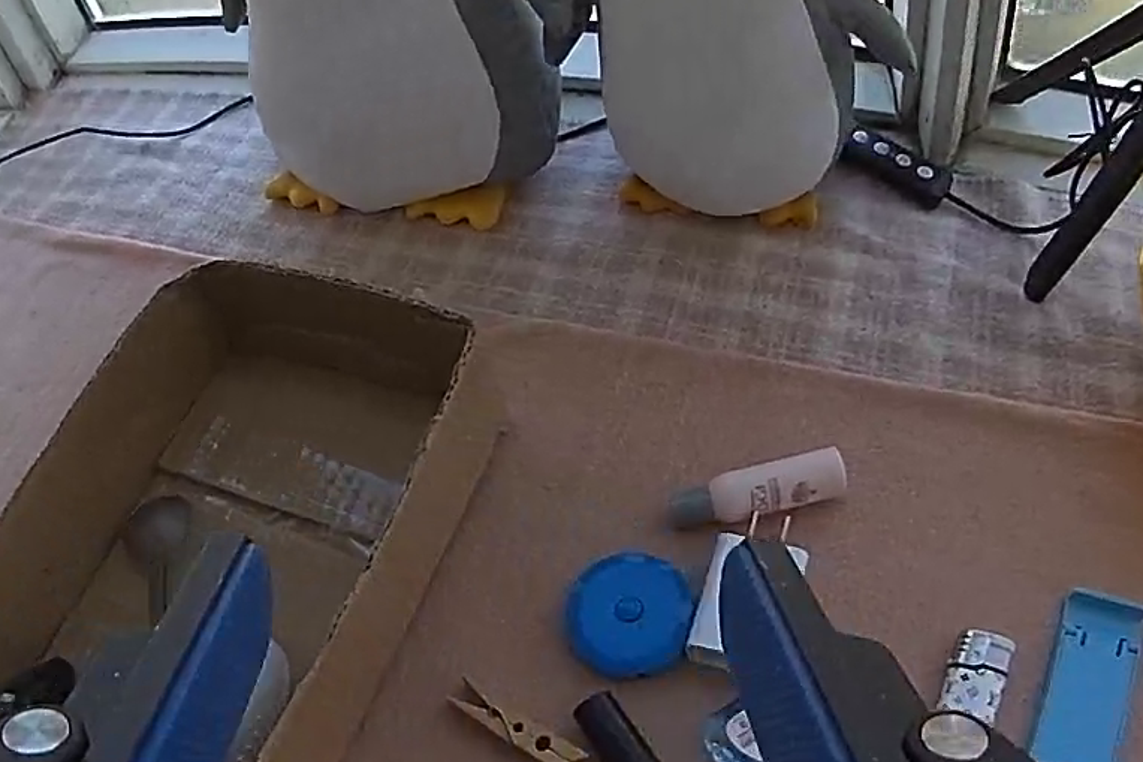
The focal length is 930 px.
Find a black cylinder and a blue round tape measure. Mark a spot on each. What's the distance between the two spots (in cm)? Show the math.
Black cylinder: at (608, 728), depth ≈ 30.4 cm
Blue round tape measure: at (633, 607), depth ≈ 33.3 cm
Gap across the image ≈ 3.9 cm
Depth gap = 33.3 - 30.4 = 2.9 cm
Total distance = sqrt(gap across the image^2 + depth gap^2) = sqrt(3.9^2 + 2.9^2) = 4.9 cm
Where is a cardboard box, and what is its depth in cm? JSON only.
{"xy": [325, 418], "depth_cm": 43.0}
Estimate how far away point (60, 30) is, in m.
0.708
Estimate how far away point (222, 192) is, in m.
0.576
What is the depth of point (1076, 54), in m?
0.384
